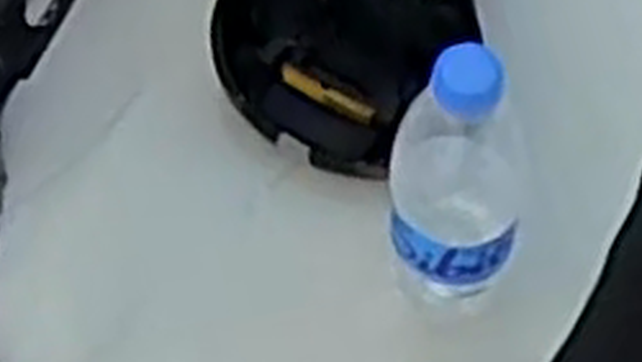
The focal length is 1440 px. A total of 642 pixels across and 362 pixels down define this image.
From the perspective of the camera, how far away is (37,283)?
793mm

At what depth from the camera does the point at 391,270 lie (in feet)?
2.603

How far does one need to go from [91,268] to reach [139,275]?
28 millimetres

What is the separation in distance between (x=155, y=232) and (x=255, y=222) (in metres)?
0.057

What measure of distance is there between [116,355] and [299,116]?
17.2 cm

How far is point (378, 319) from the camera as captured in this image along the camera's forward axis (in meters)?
0.787

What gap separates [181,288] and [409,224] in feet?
0.480

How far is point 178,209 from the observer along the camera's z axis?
2.676 ft

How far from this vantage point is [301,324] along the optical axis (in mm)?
789

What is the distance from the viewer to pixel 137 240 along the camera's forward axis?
31.77 inches

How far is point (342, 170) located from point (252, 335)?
0.350 feet

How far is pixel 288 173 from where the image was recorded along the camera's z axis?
0.823m

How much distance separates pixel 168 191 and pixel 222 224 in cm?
3.7

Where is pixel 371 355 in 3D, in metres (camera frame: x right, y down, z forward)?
(0.027, 0.094, 0.781)

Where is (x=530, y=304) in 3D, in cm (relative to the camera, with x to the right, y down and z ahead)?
(11.1, 6.6, 77.8)

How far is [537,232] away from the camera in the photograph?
30.29 inches

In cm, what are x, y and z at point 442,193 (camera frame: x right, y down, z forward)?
(6.3, 0.6, 74.5)

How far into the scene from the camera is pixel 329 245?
2.641 ft
